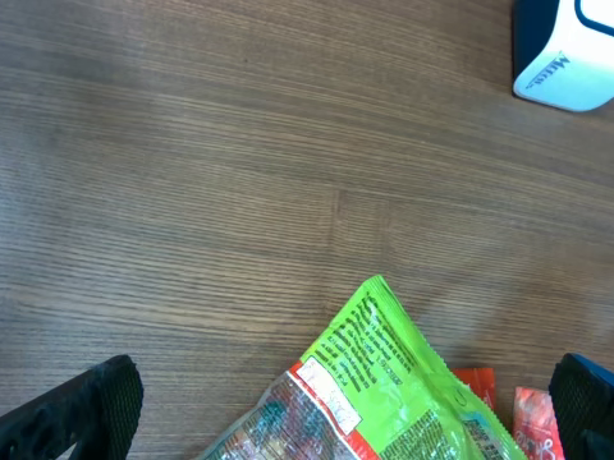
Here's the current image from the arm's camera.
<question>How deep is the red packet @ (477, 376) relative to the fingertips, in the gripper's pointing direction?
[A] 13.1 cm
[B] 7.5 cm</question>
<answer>[A] 13.1 cm</answer>
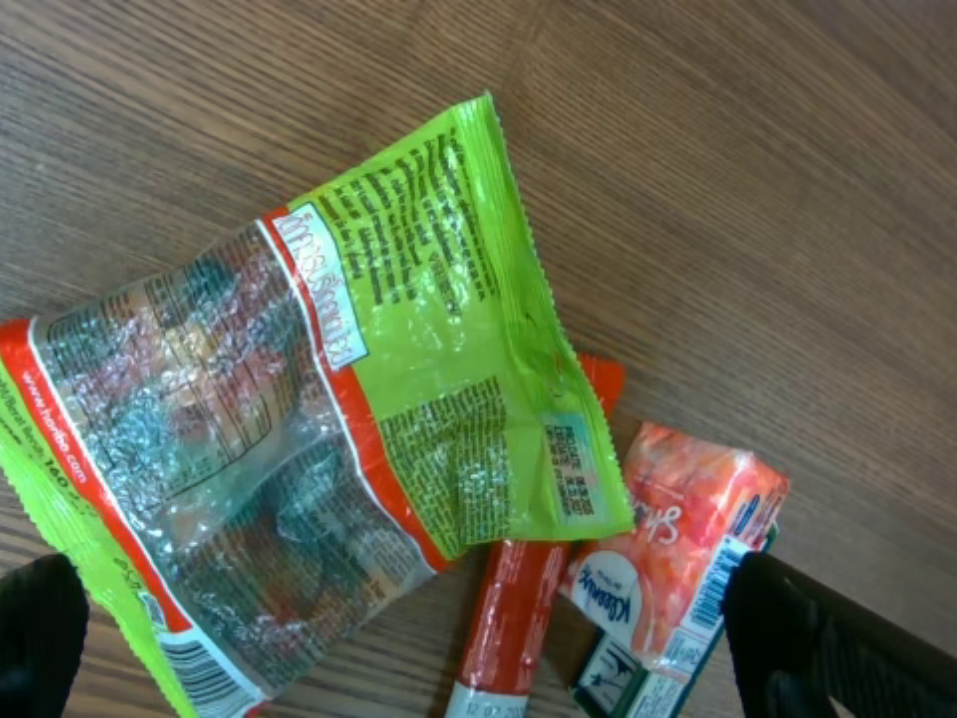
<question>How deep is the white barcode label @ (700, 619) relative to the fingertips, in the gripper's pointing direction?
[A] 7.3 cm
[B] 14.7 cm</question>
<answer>[A] 7.3 cm</answer>
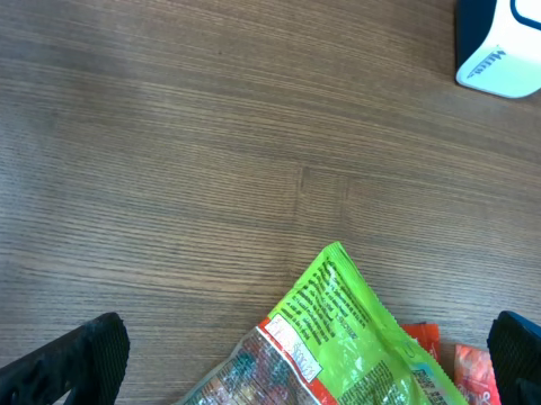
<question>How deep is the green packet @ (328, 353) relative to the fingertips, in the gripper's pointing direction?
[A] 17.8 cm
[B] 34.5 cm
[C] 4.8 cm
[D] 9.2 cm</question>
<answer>[D] 9.2 cm</answer>
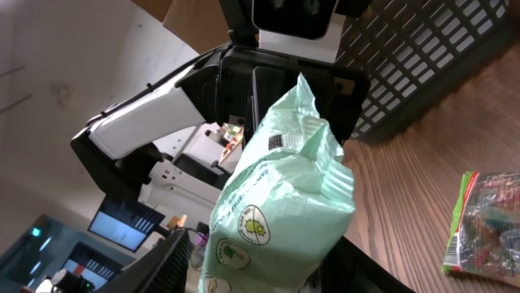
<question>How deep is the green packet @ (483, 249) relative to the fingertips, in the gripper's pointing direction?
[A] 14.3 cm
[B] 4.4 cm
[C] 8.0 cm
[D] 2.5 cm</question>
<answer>[A] 14.3 cm</answer>
